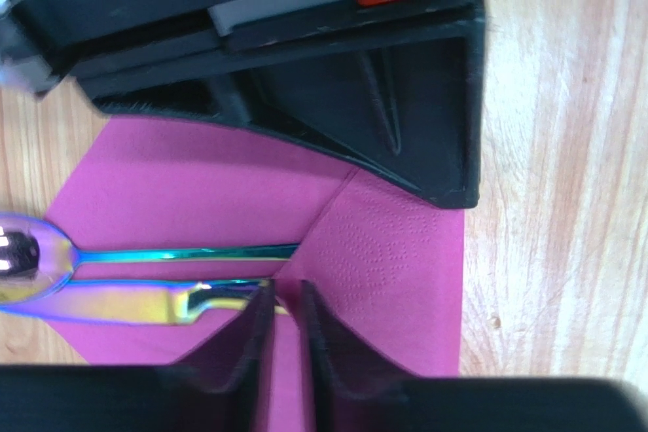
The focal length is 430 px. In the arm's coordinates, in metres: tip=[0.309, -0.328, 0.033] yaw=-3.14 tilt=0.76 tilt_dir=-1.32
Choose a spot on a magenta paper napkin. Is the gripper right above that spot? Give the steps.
Magenta paper napkin: at (190, 197)
Spot straight below the gripper: (299, 281)
Gap right in the image ≈ -0.046 m
Gap up in the image ≈ 0.032 m
Image right, in the arm's axes = (cos(yaw), sin(yaw)) = (cos(-3.14), sin(-3.14)) = (-1.000, -0.002)
Image up, in the arm's axes = (-sin(yaw), cos(yaw)) = (0.002, -1.000)
Move = gap right × image right + gap up × image up = -0.046 × (-1.000, -0.002) + 0.032 × (0.002, -1.000) = (0.046, -0.032) m
Target = tip + move = (0.309, -0.328) + (0.046, -0.032) = (0.355, -0.360) m
Length of the move = √(0.046² + (-0.032)²) = 0.056 m
Lined up (within 0.02 m)? 0.056 ≥ 0.02, so no
